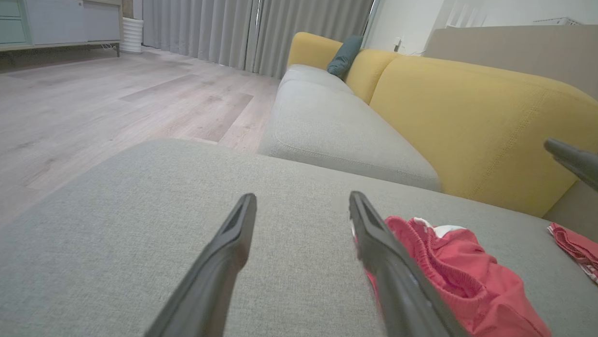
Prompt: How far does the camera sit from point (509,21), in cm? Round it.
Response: That's 132 cm.

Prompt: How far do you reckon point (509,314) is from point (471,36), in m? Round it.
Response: It comes to 1.54 m.

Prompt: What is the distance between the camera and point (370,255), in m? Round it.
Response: Estimated at 0.08 m.

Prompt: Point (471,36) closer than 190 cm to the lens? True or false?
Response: true

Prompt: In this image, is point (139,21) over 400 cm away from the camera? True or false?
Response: false

